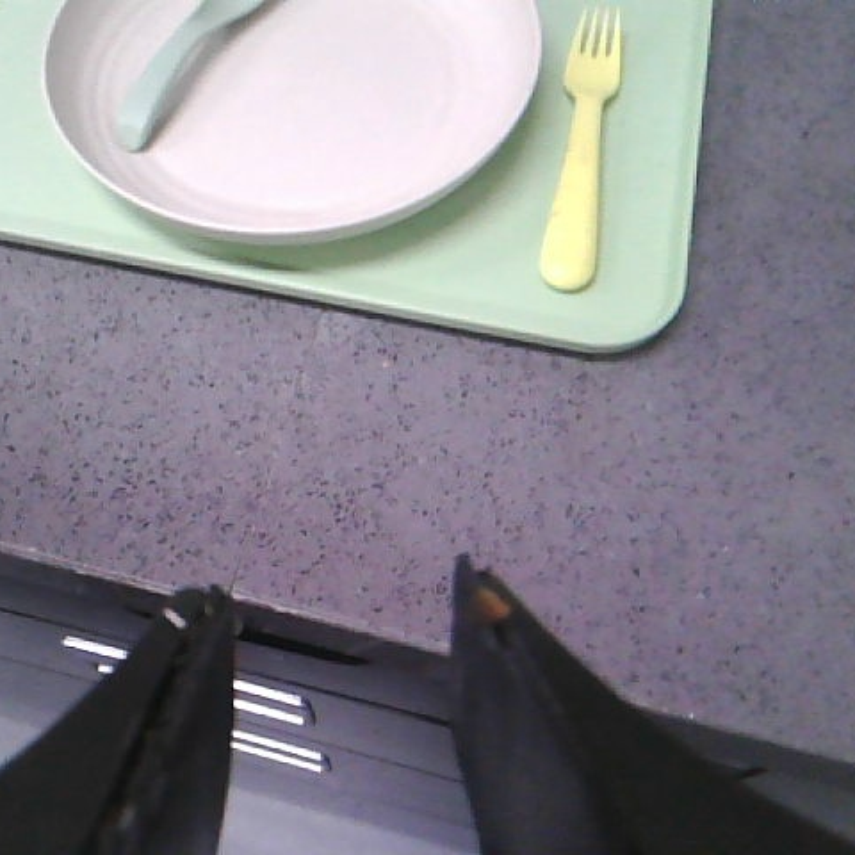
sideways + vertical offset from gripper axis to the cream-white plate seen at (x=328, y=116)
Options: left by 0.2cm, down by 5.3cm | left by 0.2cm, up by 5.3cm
left by 0.2cm, up by 5.3cm
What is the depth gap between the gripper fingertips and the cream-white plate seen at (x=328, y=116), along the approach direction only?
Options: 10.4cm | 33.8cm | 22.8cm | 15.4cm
33.8cm
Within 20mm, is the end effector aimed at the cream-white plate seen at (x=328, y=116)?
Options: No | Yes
No
